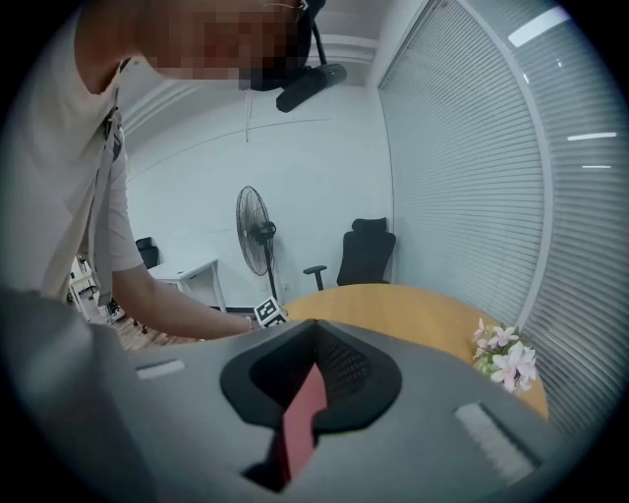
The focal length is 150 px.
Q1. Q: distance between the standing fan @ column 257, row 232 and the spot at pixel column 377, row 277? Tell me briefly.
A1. My estimate is 1.10 metres.

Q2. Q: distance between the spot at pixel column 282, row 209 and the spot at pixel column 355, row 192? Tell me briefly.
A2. My estimate is 0.77 metres.

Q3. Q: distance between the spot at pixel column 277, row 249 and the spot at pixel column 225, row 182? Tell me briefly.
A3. My estimate is 0.96 metres.

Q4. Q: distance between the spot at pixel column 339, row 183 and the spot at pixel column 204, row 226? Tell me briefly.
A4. My estimate is 1.62 metres.

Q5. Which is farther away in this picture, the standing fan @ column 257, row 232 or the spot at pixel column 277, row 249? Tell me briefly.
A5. The spot at pixel column 277, row 249 is deeper.

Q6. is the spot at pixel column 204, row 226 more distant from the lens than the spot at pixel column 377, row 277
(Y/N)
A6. Y

